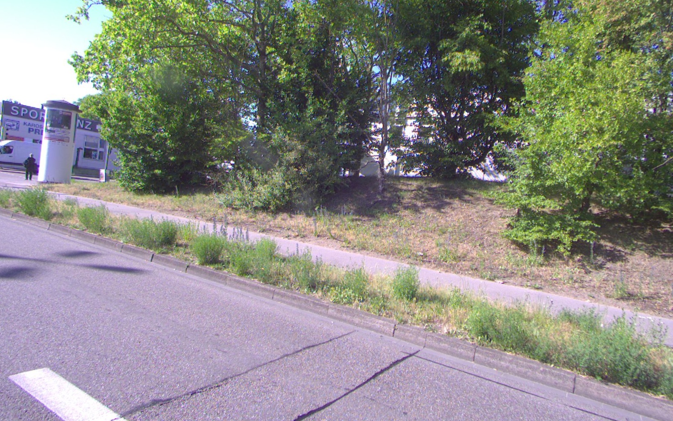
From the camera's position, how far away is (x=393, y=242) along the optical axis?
35.7 feet

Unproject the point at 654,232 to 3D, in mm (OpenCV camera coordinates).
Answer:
(7672, 504, 9846)

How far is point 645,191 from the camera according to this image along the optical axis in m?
8.67

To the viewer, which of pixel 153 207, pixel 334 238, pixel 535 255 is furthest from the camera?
pixel 153 207

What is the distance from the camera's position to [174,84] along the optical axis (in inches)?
630

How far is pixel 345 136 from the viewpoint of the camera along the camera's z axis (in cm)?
1587

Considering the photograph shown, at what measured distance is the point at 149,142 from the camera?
56.0 ft

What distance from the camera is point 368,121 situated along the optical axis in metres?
17.5

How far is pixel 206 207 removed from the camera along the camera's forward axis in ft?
49.9

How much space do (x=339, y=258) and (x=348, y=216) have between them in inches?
146

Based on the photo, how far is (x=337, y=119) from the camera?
51.6 feet

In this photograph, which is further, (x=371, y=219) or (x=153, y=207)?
(x=153, y=207)

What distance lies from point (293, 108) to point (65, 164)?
13700 mm

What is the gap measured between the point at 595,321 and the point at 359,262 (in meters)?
4.77

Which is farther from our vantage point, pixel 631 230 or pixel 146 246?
pixel 631 230

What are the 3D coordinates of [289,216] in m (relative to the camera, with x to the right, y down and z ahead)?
(-1.50, 0.19, 13.53)

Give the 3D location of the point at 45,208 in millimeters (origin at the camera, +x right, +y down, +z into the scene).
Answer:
(-7226, -45, 10773)

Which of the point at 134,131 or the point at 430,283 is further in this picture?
the point at 134,131

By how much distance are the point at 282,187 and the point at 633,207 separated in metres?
9.72

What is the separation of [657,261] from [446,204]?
5.56 meters

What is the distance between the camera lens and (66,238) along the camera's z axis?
9.50 meters

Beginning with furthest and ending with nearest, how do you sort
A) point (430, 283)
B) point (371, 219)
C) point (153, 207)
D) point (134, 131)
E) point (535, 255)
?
point (134, 131), point (153, 207), point (371, 219), point (535, 255), point (430, 283)

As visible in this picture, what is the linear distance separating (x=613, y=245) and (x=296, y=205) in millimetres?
9062
